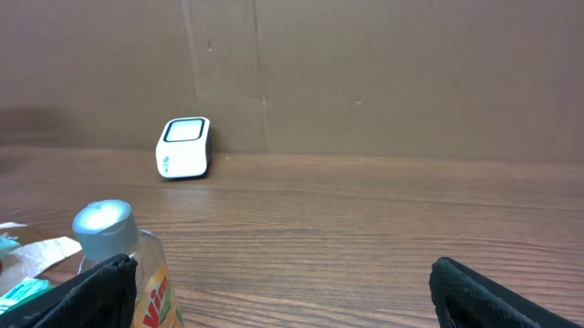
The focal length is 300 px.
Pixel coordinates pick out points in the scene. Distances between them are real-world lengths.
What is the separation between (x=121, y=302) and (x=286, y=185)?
0.440 m

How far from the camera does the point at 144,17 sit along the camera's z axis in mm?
586

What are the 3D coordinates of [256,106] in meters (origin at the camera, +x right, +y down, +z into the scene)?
(-0.068, -0.118, 0.619)

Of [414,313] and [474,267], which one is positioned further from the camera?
[474,267]

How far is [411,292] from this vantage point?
0.306 meters

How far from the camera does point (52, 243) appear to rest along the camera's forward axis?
0.401 m

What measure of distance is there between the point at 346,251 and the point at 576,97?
50.4 centimetres

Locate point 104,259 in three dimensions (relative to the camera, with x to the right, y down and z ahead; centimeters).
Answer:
(-10.7, 5.6, 17.0)

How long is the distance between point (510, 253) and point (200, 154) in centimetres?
48.3

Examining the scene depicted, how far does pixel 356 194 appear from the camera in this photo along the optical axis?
19.02 inches

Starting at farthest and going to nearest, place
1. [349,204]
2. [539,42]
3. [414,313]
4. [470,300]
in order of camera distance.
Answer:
[539,42] > [349,204] > [414,313] > [470,300]

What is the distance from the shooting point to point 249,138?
2.137 feet

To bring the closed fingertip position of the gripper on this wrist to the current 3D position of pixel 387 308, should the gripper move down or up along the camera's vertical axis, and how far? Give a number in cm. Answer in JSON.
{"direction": "down", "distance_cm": 10.9}

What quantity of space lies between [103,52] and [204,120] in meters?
0.275

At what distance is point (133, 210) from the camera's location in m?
0.469

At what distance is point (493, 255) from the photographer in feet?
1.141

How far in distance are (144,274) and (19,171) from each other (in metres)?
0.651

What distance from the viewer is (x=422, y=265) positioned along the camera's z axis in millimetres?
339

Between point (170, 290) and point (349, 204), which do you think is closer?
point (170, 290)

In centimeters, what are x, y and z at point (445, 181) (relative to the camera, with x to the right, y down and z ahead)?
(26.9, 3.3, 50.8)

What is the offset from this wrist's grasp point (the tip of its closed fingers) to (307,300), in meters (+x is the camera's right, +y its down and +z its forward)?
(0.019, 0.107, 0.208)

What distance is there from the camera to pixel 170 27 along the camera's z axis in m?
0.585

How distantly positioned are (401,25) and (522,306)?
0.545m

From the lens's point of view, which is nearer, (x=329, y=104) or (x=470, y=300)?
(x=470, y=300)

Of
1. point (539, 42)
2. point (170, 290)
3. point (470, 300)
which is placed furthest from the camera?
point (539, 42)

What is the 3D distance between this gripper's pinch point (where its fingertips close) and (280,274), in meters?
0.258

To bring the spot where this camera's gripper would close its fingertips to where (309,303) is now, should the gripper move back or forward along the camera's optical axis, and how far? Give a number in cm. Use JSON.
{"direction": "forward", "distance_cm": 20.4}
